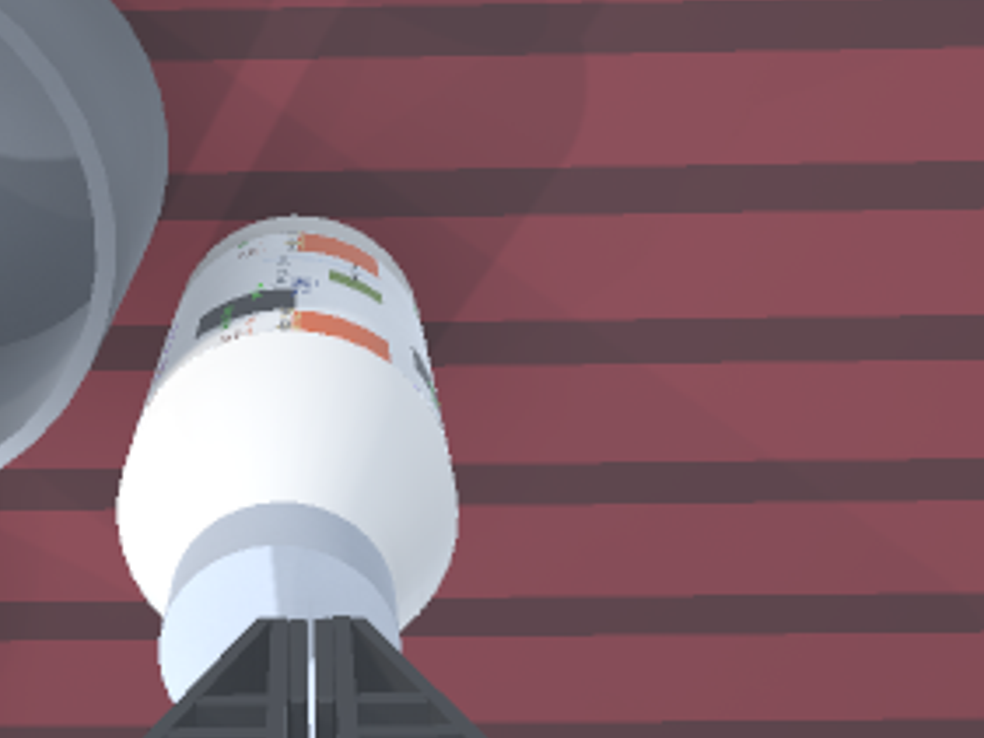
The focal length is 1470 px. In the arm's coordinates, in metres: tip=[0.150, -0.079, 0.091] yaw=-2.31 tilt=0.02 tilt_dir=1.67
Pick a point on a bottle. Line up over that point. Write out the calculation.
Bottle: at (288, 449)
Spot straight below the gripper: (311, 640)
Error right in the picture ≈ -0.004 m
Error up in the picture ≈ 0.016 m
Picture right, in the arm's axes = (cos(yaw), sin(yaw)) = (cos(-2.31), sin(-2.31)) = (-0.674, -0.739)
Picture up, in the arm's axes = (-sin(yaw), cos(yaw)) = (0.739, -0.674)
Move = error right * picture right + error up * picture up = -0.004 * (-0.674, -0.739) + 0.016 * (0.739, -0.674) = (0.015, -0.008) m
New position = tip + move = (0.150, -0.079) + (0.015, -0.008) = (0.165, -0.087) m
Distance to move = sqrt(0.015^2 + (-0.008)^2) = 0.017 m
Lined up before the move (within 0.02 m)? 0.017 < 0.02, so yes
